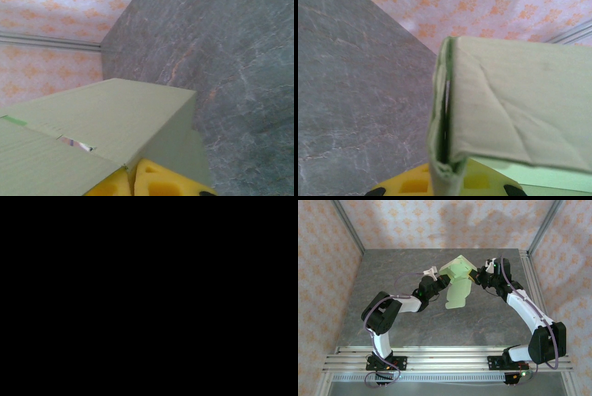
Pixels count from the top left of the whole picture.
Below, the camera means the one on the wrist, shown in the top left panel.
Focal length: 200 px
**In this image, how far are the gripper's fingertips from the paper box at (95, 121)? Reply in plain English.**
Distance from the fingertips to the paper box at (95, 121): 3.6 centimetres.

